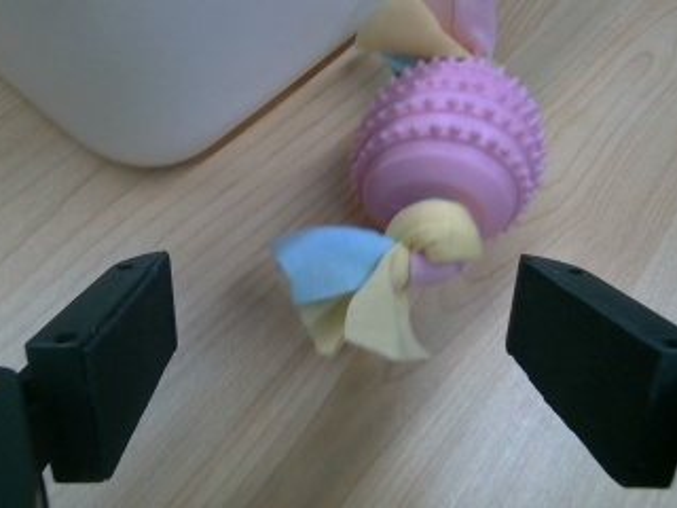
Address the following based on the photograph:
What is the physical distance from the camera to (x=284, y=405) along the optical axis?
0.137 meters

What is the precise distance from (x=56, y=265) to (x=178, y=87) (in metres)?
0.073

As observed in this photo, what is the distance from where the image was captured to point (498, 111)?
122 millimetres

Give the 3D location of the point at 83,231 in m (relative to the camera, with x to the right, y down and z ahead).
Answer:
(-0.088, -0.008, 0.151)

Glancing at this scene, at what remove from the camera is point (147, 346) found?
0.082 metres

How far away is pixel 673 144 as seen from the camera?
0.661 ft

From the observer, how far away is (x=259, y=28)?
13.8 centimetres

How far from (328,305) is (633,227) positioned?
131mm

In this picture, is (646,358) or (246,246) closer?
(646,358)

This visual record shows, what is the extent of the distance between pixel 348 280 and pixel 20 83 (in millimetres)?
130

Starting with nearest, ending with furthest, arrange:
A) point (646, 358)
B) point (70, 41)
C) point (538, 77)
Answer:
point (646, 358), point (70, 41), point (538, 77)

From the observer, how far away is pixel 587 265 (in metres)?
0.172

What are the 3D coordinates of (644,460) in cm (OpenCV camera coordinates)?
(4.5, 3.1, 7.2)

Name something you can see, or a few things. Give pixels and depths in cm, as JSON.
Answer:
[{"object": "white bin", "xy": [144, 64], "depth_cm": 11.4}, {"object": "pink ball toy", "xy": [449, 149], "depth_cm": 12.0}]

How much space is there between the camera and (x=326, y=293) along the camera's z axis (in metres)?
0.114

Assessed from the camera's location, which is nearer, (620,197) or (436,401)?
(436,401)

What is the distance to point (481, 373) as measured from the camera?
0.150m
